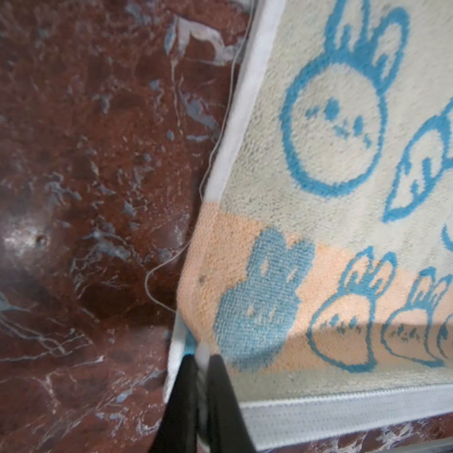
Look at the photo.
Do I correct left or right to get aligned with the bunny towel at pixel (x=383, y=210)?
Right

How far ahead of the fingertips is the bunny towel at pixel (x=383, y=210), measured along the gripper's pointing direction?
About 0.045m

